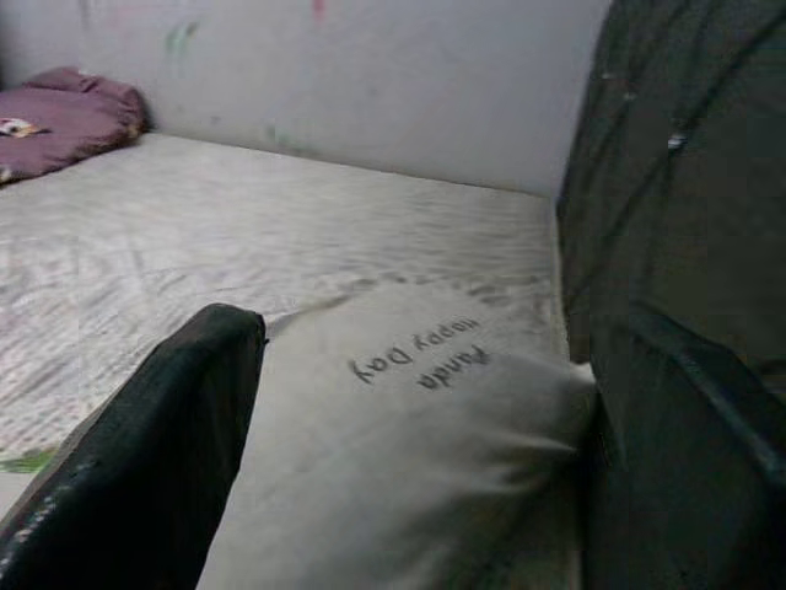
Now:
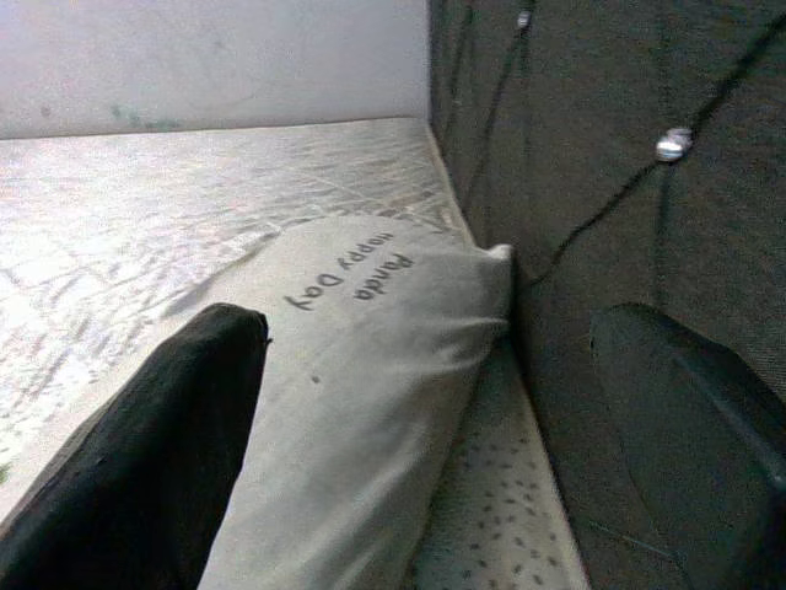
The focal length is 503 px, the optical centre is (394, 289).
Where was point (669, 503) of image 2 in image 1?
on the gripper
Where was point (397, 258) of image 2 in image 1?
[475, 352]
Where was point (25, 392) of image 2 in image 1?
[109, 369]
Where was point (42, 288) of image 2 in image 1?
[157, 276]
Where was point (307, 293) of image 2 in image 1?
[372, 364]
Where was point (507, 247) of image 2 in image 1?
[597, 368]
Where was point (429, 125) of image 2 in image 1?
[555, 209]
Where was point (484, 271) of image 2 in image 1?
[564, 388]
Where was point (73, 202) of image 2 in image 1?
[208, 204]
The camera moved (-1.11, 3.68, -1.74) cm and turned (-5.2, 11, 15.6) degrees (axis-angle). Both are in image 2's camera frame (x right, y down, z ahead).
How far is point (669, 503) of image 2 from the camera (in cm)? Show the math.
In image 1: it moves with the camera, so can't triangulate
Estimated depth ≈ 7.8 cm
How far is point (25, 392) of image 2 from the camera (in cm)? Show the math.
In image 1: (109, 369)
Lens distortion: small
Corrected for the turn = (109, 369) rotated by (5.2, -11, -15.6) degrees = (4, 427)
Disparity in y = 427 − 392 = 35 px
Pixels from centre = 427 − 289 = 138 px
Depth = (focal length × move down − pixels from centre × move ahead) / disparity = (503 × 3.68 − 138 × (-1.74)) / 35 = (1851.04 − (-240.12)) / 35 = 2091.16 / 35 = 59.7 cm
